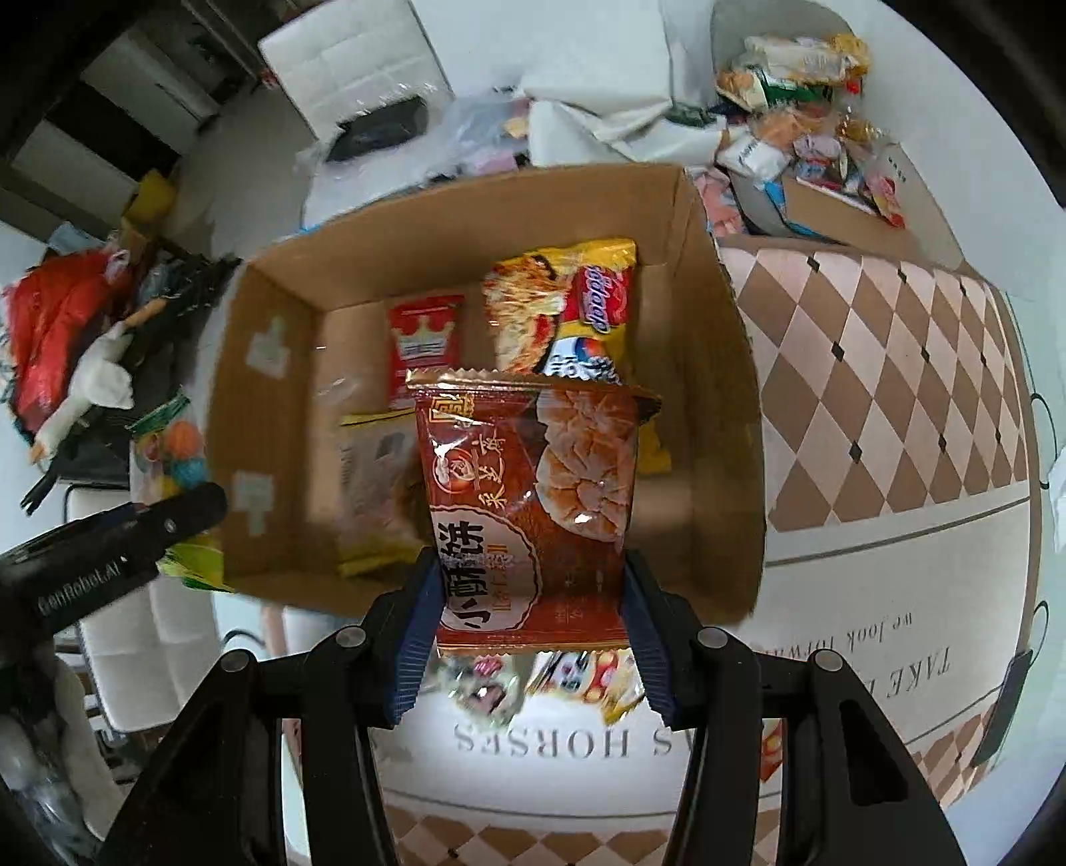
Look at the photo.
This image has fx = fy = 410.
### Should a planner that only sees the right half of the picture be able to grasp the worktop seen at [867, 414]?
yes

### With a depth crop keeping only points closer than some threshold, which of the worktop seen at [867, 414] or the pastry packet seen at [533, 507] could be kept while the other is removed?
the pastry packet

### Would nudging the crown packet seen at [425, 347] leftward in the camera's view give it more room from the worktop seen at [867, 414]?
yes

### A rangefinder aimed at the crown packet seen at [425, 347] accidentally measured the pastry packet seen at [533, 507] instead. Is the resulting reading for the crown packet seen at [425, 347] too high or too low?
too low

